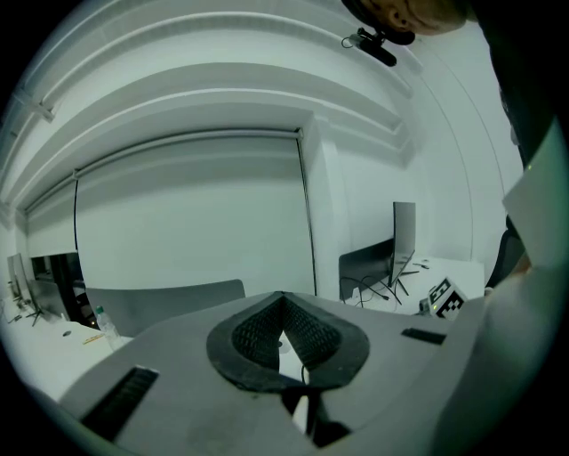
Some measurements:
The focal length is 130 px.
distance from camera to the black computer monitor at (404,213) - 20.6 in
